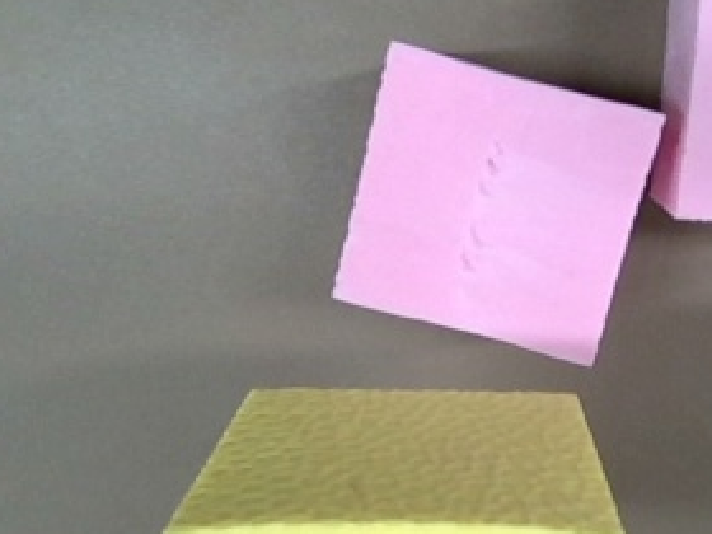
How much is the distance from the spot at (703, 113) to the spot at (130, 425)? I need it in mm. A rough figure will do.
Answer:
199
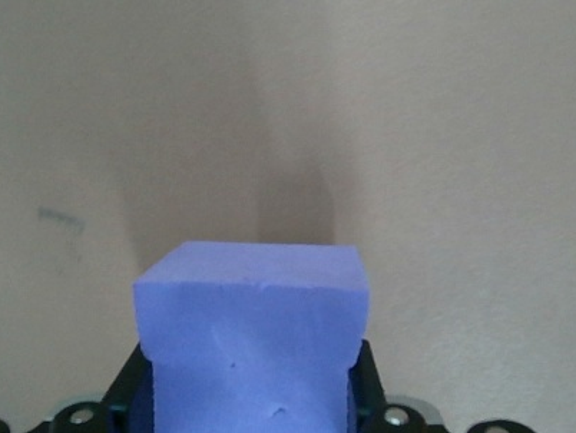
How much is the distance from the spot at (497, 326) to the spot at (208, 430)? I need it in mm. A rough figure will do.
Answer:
124
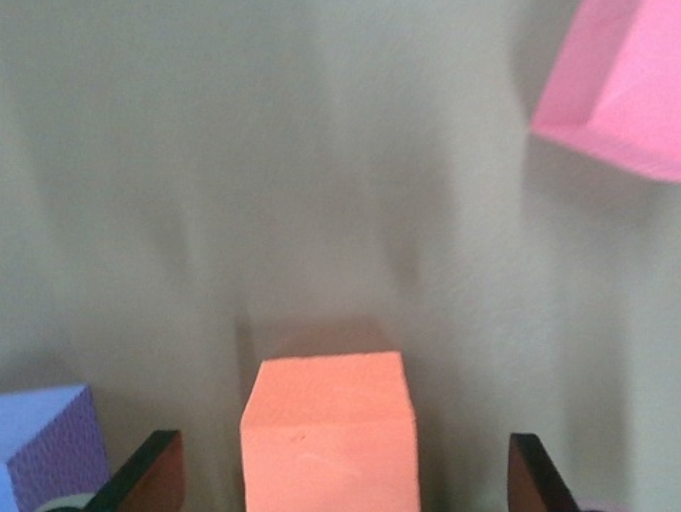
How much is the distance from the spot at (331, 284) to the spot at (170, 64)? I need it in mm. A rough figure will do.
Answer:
107
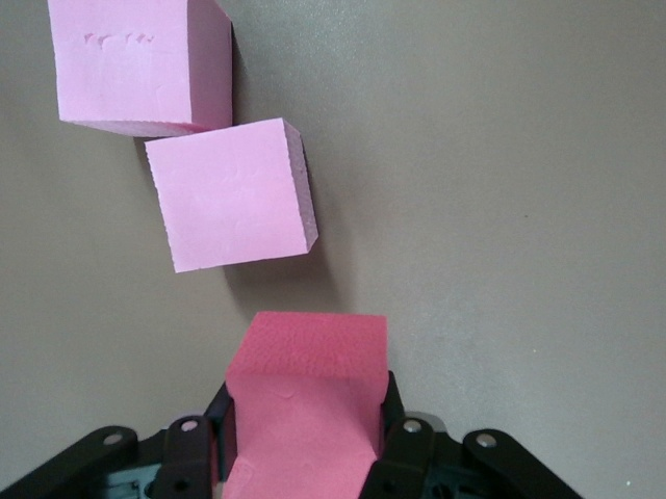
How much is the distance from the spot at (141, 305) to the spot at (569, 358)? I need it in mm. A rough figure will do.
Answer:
268
